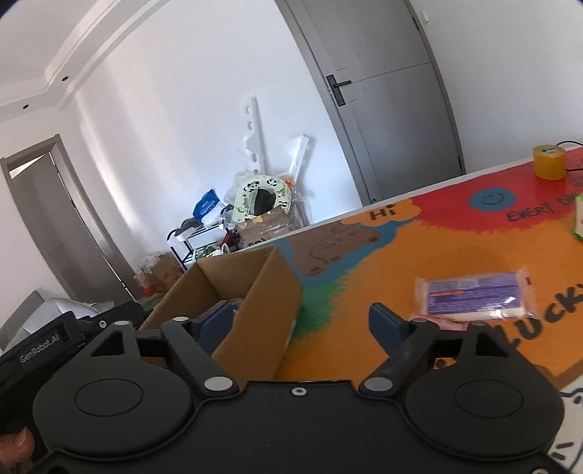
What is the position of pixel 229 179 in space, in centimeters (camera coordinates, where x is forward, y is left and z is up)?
(203.6, 54.7, 47.4)

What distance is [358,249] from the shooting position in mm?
448

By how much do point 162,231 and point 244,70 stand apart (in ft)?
5.335

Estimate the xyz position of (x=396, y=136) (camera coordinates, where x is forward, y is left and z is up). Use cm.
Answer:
(172.9, -67.7, 73.2)

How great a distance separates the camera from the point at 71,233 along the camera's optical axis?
1.970m

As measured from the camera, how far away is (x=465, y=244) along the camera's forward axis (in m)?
0.338

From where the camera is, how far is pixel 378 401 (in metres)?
0.051

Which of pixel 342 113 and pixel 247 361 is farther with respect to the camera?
pixel 342 113

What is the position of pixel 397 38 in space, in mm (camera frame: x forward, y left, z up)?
(1366, -657, 1365)

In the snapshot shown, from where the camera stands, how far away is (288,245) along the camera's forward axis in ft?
1.866

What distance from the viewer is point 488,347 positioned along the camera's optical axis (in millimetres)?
69

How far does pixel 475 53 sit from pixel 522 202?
1128mm

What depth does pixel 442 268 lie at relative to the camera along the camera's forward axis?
322mm

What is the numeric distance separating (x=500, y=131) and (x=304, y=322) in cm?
139.0

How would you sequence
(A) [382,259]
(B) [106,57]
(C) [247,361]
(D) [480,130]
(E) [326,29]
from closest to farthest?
1. (C) [247,361]
2. (A) [382,259]
3. (D) [480,130]
4. (E) [326,29]
5. (B) [106,57]

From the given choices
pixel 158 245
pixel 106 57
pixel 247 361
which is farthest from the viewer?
pixel 158 245

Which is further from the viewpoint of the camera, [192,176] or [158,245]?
[158,245]

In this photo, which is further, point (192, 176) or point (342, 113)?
point (192, 176)

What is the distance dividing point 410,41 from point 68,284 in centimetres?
340.4

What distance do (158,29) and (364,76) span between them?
165.1 centimetres

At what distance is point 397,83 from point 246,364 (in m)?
1.900

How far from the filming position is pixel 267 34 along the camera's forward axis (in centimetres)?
145.8

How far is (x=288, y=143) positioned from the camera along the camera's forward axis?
1831 millimetres
